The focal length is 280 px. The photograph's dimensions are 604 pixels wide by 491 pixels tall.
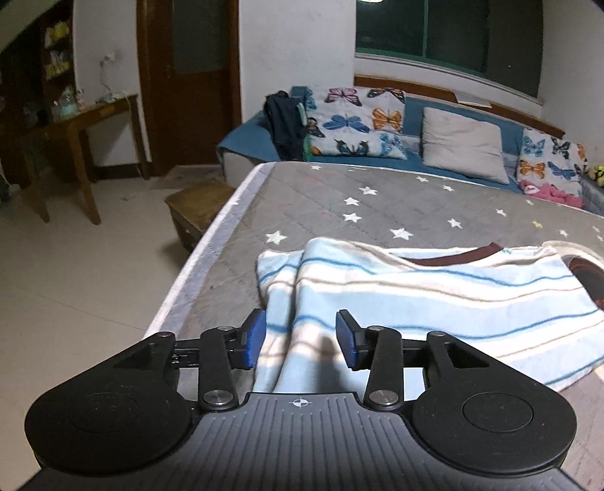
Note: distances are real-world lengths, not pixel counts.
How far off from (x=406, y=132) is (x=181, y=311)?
5.859 feet

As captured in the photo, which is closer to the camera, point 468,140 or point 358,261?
point 358,261

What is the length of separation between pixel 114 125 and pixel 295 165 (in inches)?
92.63

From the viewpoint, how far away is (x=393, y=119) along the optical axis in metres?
1.536

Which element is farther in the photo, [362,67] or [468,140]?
[362,67]

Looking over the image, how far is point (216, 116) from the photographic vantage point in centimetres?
210.2

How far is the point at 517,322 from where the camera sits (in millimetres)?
213

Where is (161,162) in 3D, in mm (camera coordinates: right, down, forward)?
(-1229, -774, 2178)

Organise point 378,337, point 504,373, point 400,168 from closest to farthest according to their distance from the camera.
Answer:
1. point 504,373
2. point 378,337
3. point 400,168

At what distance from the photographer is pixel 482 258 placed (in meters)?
0.284

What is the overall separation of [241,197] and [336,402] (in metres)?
0.387

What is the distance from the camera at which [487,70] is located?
6.149 ft

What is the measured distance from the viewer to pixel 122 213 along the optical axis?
173.7 cm

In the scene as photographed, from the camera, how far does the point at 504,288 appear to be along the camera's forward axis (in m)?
0.250

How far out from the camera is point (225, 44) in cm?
172.5

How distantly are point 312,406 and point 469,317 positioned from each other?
220 millimetres

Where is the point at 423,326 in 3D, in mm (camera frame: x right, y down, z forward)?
(99, 62, 210)

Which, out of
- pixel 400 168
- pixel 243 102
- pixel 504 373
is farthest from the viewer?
pixel 243 102

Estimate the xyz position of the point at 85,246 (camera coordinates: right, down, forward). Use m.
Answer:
(-1.383, -0.027, 1.428)

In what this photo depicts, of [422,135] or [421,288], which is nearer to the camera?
[421,288]

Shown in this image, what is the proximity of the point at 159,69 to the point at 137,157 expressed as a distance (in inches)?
31.37

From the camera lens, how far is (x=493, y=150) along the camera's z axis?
146.1 centimetres

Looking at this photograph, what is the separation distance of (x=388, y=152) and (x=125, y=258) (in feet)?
5.284
